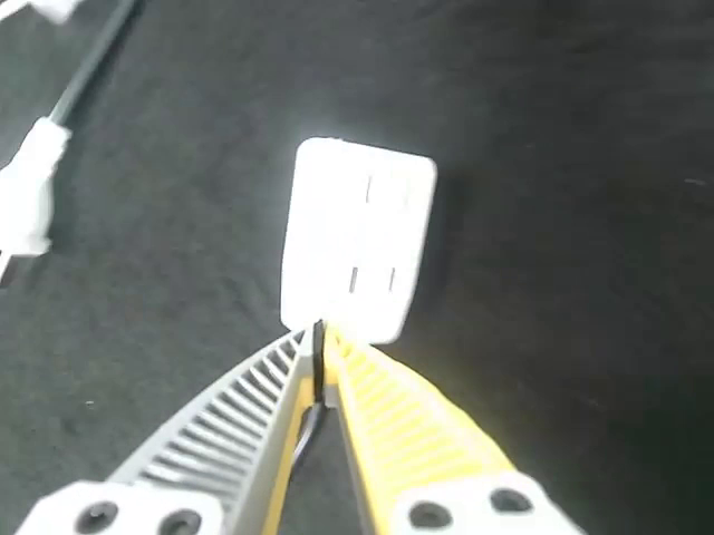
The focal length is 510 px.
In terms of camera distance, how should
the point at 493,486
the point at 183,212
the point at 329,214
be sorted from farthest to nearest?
the point at 183,212
the point at 329,214
the point at 493,486

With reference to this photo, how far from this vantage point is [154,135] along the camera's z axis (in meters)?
0.15

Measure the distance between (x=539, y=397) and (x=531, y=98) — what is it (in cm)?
8.0

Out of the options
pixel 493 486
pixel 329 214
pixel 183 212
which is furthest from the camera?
pixel 183 212

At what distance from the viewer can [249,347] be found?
0.486ft

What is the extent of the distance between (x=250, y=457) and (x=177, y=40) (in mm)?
115

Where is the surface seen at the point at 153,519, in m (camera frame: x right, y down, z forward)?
(-0.026, 0.035, 0.069)

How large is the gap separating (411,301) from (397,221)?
0.03 m

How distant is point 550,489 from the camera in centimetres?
14.2

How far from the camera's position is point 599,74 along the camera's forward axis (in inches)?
5.13

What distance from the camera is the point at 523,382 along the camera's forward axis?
140 millimetres

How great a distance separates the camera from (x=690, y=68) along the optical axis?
5.02 inches

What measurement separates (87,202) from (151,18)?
2.19 inches

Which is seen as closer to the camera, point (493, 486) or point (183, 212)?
point (493, 486)

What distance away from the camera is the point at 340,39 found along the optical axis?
0.450ft

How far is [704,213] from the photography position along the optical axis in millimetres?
131

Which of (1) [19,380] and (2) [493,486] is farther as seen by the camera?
(1) [19,380]

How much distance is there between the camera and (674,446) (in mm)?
137

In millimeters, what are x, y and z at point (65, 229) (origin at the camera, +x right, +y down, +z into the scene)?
(-83, -9, 152)

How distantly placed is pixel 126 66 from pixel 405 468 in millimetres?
130

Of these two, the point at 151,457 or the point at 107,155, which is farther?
the point at 107,155

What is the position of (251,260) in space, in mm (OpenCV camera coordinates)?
(-27, 0, 146)

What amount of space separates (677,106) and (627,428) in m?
0.09
